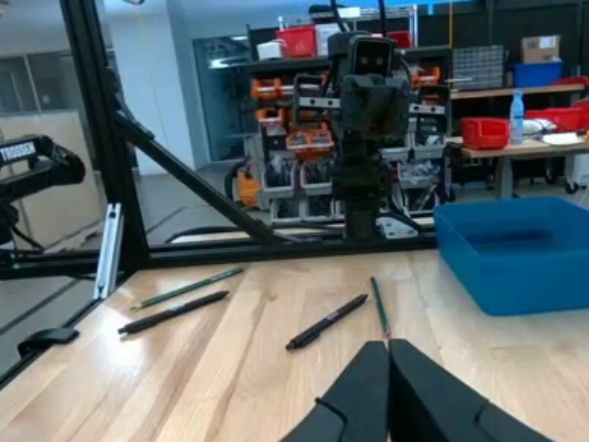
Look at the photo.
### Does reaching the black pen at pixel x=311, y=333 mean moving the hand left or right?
My answer: left.

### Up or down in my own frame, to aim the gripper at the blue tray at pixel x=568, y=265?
In the gripper's own frame, pointing straight at the blue tray at pixel x=568, y=265 requires the gripper to move down.

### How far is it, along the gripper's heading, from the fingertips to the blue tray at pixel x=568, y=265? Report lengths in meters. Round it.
The blue tray at pixel x=568, y=265 is 0.37 m ahead.

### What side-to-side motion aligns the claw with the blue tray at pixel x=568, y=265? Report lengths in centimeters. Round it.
22 cm to the right.

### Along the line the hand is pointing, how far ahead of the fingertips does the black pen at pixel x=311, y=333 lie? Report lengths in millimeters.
358 mm from the fingertips.

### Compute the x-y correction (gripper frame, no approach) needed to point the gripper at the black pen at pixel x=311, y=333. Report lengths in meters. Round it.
Move 0.04 m to the left and 0.18 m down.

